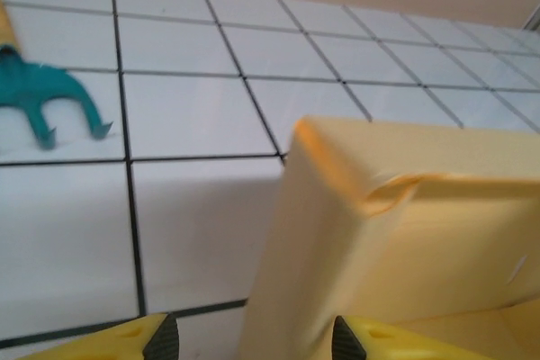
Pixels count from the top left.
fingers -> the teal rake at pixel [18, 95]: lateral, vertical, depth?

The teal rake at pixel [18, 95] is 147 mm to the left, 34 mm up and 157 mm forward.

